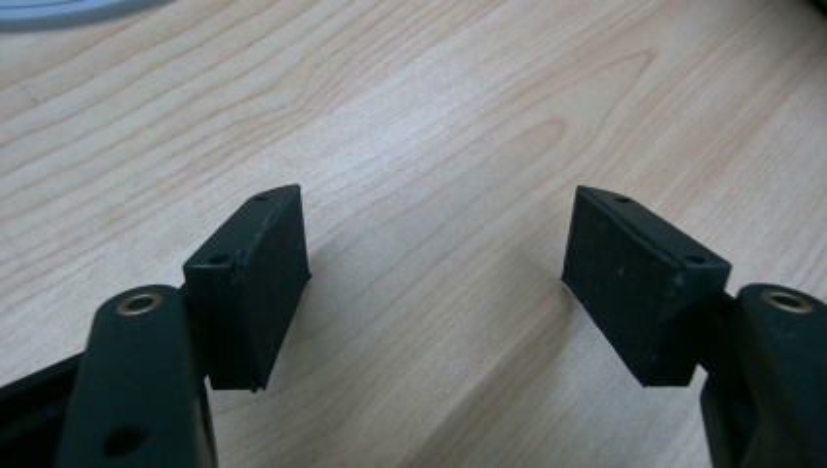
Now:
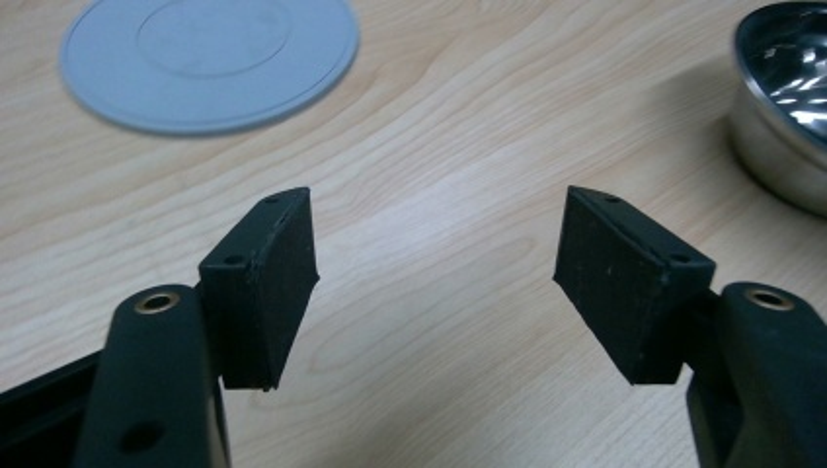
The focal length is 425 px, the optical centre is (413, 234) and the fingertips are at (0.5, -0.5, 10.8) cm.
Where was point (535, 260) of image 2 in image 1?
[569, 149]
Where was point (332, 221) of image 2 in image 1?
[273, 125]
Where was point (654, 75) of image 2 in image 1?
out of view
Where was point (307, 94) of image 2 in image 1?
out of view
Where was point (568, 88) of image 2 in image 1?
out of view
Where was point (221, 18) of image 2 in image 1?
out of view
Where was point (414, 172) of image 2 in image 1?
[383, 48]
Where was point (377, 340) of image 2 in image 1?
[364, 286]
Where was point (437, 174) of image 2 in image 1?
[416, 48]
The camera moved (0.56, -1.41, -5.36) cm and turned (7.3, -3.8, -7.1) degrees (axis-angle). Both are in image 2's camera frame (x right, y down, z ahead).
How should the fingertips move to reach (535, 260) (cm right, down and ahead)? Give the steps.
In image 1: (569, 149)
Lens distortion: small
With the camera's turn undone = (569, 149) rotated by (-7.3, 3.8, 7.1) degrees = (605, 224)
Disparity in x = 605 - 535 = 70 px
Pixels from centre = 605 - 413 = 192 px
Depth = (focal length * move right - pixels from centre * move ahead) / disparity = (425 * 0.56 - 192 * (-5.36)) / 70 = (238 - (-1029.12)) / 70 = 1267.12 / 70 = 18.1 cm
Right of the camera = (x - centre x) * depth / focal length = (535 - 413) * 18.1 / 425 = 5.2 cm
Down from the camera = (y - centre y) * depth / focal length = (260 - 234) * 18.1 / 425 = 1.1 cm
From the fingertips = (right, down, depth) - fingertips = (5.2, 1.1, 18.1) - (0.5, -0.5, 10.8) = (4.7, 1.6, 7.3) cm
Would the fingertips close on that exact spot? no
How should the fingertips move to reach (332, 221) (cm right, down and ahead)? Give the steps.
In image 1: (273, 125)
Lens distortion: small
With the camera's turn undone = (273, 125) rotated by (-7.3, 3.8, 7.1) degrees = (317, 169)
Disparity in y = 169 - 221 = -52 px
Pixels from centre = 169 - 234 = -65 px
Depth = (focal length * move down - pixels from centre * move ahead) / disparity = (425 * (-1.41) - (-65) * (-5.36)) / (-52) = (-599.25 - 348.4) / (-52) = -947.65 / (-52) = 18.2 cm
Right of the camera = (x - centre x) * depth / focal length = (332 - 413) * 18.2 / 425 = -3.5 cm
Down from the camera = (y - centre y) * depth / focal length = (221 - 234) * 18.2 / 425 = -0.6 cm
From the fingertips = (right, down, depth) - fingertips = (-3.5, -0.6, 18.2) - (0.5, -0.5, 10.8) = (-4.0, -0.1, 7.4) cm
Would the fingertips close on that exact spot? no
